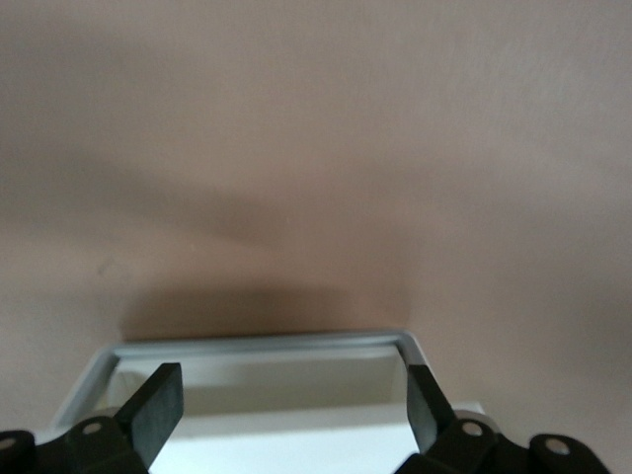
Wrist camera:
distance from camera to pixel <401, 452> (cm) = 29.3
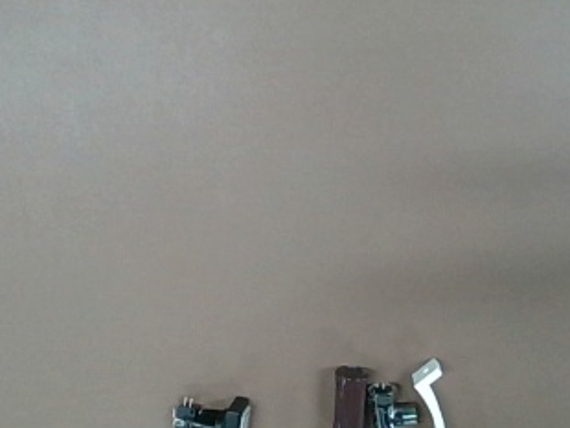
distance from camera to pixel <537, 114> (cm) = 58.1
